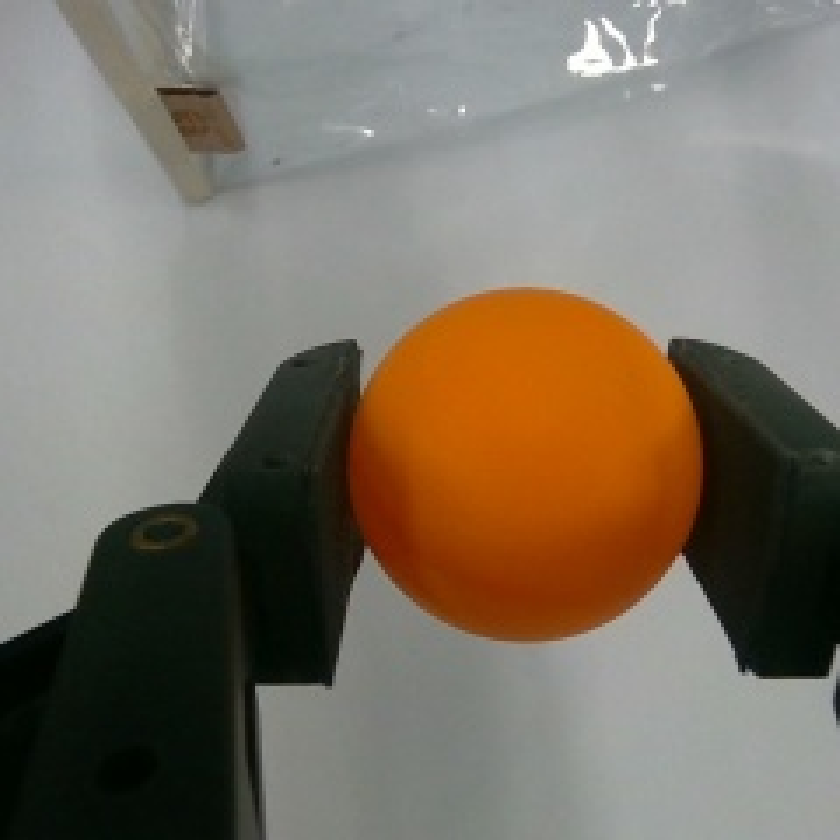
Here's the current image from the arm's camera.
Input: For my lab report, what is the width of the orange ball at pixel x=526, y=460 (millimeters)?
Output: 42 millimeters.
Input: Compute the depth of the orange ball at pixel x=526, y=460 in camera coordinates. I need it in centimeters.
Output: 8.4 centimeters.
